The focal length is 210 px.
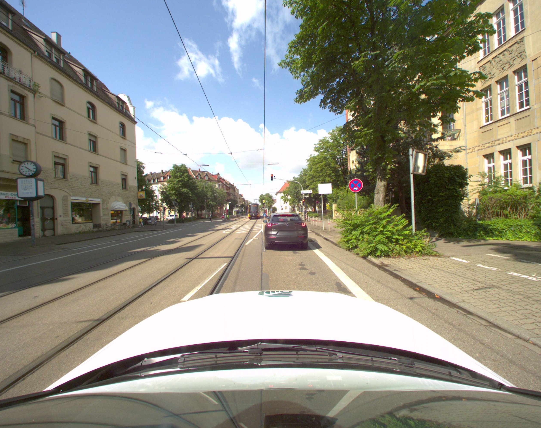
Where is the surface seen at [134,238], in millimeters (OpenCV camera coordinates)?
(-11169, 1977, 17435)

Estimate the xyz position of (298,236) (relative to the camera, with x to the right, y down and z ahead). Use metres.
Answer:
(1.10, 0.85, 8.17)

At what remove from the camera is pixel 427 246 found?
6523 millimetres

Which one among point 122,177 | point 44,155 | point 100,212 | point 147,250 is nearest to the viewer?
point 147,250

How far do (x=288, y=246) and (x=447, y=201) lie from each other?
6960 mm

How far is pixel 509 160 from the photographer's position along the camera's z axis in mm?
11660

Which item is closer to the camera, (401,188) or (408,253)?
(408,253)

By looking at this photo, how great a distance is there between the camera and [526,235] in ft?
26.0

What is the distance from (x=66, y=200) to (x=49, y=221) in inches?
89.9

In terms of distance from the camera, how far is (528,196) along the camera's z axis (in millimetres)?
10525

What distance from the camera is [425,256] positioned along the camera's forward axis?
6234 millimetres

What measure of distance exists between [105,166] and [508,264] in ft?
107

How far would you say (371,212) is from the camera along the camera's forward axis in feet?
24.1

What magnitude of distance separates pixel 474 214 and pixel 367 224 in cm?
889

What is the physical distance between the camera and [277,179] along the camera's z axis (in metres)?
28.0

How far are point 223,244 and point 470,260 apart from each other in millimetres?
9075

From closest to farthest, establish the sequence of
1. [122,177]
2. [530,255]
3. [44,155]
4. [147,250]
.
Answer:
[530,255] → [147,250] → [44,155] → [122,177]

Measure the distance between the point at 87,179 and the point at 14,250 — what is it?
12.6 metres

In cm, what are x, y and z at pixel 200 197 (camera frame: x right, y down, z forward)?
(-1840, -423, 5503)

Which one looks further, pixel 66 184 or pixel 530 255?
pixel 66 184

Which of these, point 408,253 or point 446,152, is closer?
point 408,253

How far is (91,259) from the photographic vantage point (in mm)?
8451

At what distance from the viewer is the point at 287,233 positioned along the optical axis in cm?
828
